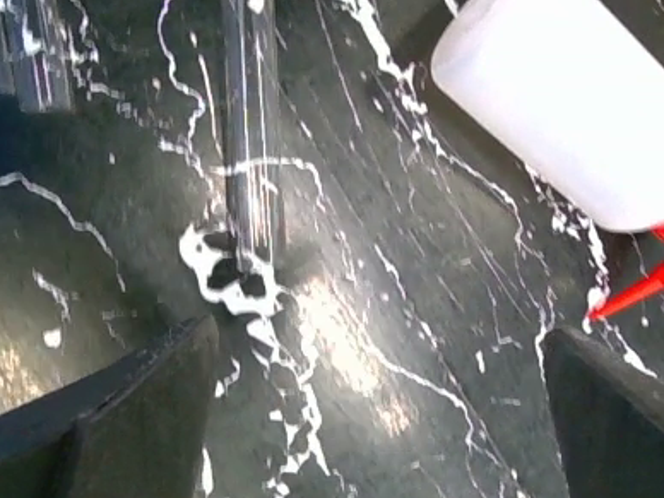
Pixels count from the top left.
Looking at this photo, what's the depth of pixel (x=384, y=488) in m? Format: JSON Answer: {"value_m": 0.271}
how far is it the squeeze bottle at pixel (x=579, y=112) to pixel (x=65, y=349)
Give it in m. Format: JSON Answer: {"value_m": 0.194}
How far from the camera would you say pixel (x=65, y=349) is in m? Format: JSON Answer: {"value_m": 0.235}
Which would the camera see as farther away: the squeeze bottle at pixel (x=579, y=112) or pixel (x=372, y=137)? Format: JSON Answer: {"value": "pixel (x=372, y=137)"}
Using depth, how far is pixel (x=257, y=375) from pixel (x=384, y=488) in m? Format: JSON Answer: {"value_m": 0.072}
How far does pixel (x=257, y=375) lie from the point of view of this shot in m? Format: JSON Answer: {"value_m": 0.253}
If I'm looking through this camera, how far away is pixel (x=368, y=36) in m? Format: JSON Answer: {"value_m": 0.254}
